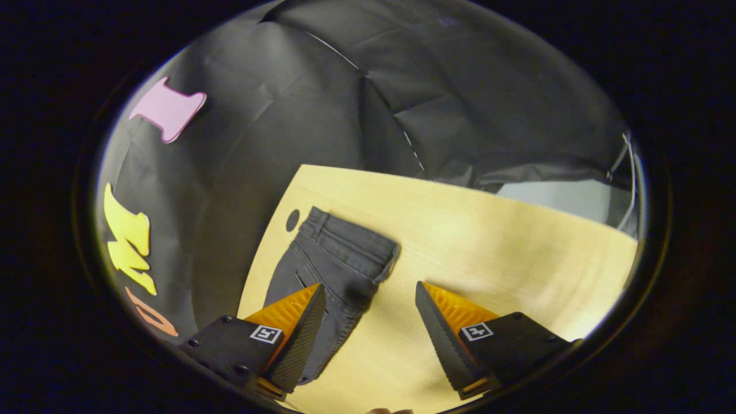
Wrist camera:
Operator: Tell me the distance from the viewpoint to the point at (424,124). Reply in plain English.
Robot: 65.1 centimeters, roughly.
Operator: Let me check the distance from the point at (398,92) to the pale yellow wood-grain table at (489,241). Reply in plain English.
Robot: That's roughly 65.9 centimeters.
